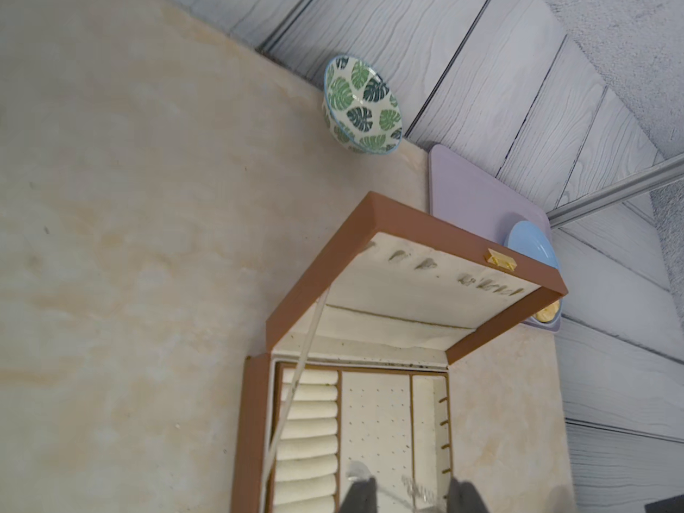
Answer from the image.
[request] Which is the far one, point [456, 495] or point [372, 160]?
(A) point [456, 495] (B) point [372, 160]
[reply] (B)
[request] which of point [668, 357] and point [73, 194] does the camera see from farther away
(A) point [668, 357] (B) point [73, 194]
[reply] (A)
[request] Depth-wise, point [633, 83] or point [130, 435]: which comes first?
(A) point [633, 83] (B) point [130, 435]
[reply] (B)
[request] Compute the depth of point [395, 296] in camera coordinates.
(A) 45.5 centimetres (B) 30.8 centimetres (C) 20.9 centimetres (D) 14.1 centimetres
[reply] (B)
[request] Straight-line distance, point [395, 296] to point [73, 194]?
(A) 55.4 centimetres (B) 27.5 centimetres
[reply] (B)
